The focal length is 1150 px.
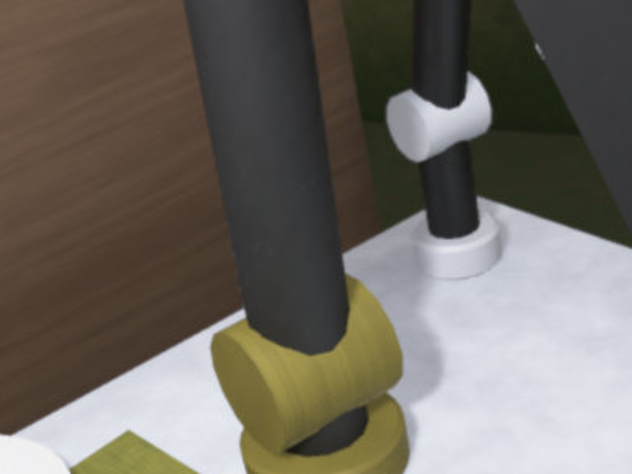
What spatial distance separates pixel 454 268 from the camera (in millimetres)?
1028

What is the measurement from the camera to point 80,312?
3.752 ft

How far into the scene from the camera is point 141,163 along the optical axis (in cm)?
114.0

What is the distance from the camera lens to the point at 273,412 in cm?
75.0

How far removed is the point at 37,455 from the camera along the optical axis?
87.6 centimetres

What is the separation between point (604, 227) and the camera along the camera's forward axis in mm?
2896

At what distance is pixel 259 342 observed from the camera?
2.469 ft

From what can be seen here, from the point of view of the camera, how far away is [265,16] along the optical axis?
630 mm
